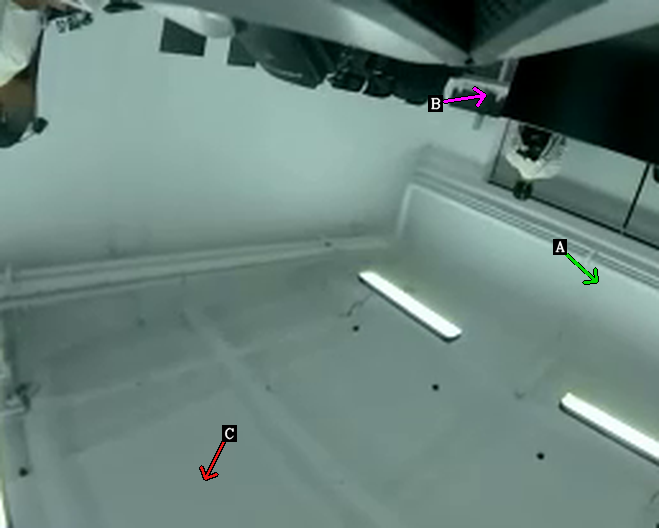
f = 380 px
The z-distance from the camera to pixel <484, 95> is 3.73 m.
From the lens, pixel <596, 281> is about 3.01 m away.
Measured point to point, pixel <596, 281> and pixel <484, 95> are 2.35 m apart.
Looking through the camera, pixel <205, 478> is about 2.30 m away.
